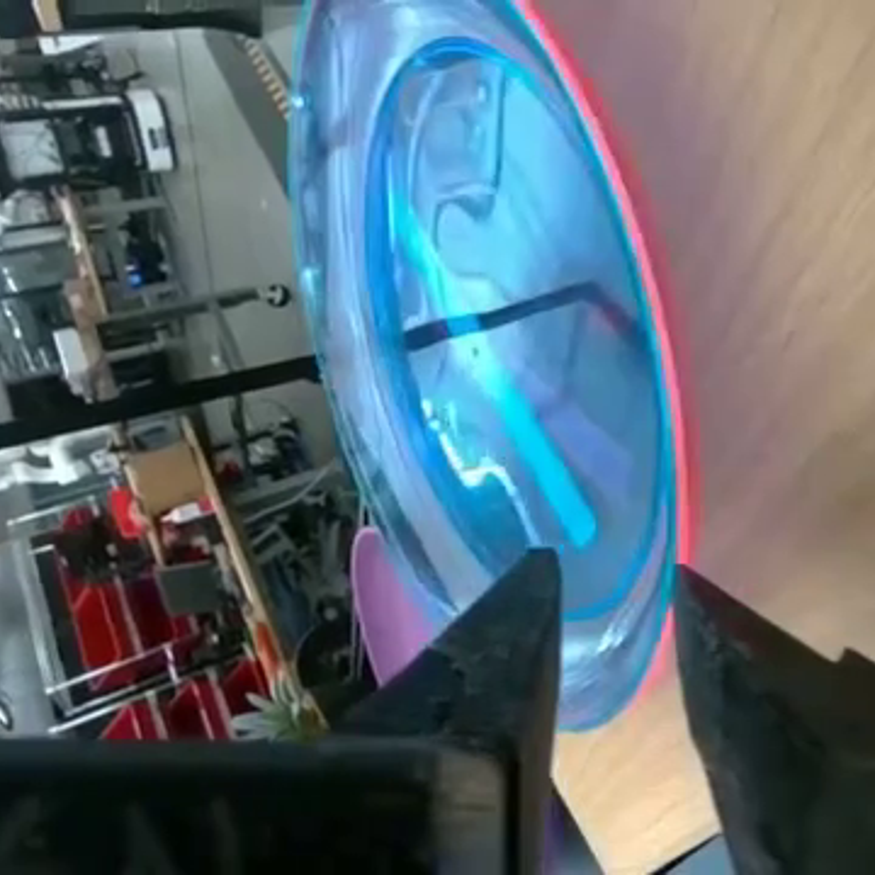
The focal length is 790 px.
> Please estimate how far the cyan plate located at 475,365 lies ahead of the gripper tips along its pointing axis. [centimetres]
around 7.1 centimetres
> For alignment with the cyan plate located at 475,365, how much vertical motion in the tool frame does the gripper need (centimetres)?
1.1 centimetres up
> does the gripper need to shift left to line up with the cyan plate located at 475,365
yes
